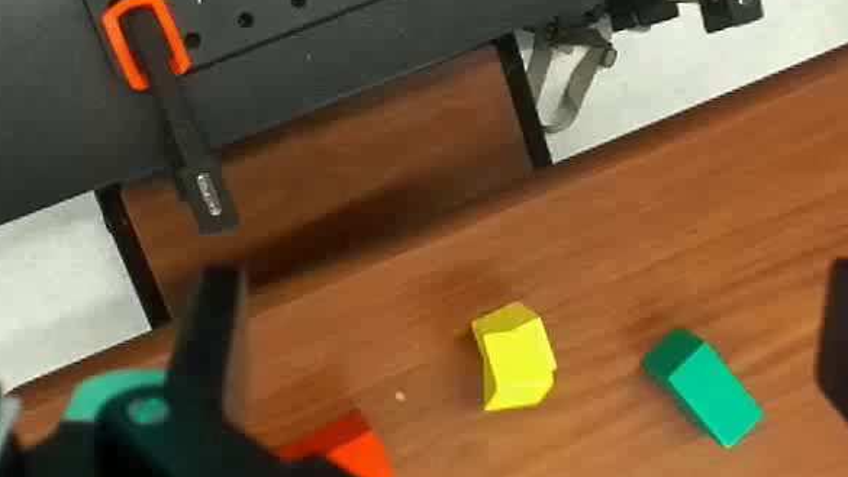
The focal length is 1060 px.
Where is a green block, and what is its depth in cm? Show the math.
Position in the image: (686, 368)
Edges: (661, 342), (748, 429)
Apparent size = sqrt((748 - 661)^2 + (429 - 342)^2) = 123 px
Real size: about 6.5 cm
Distance = focal length * real size / apparent size = 1060 * 6.5 / 123 = 56.0 cm
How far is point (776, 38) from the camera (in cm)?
148.5
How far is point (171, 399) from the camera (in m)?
0.115
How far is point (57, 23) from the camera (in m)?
0.477
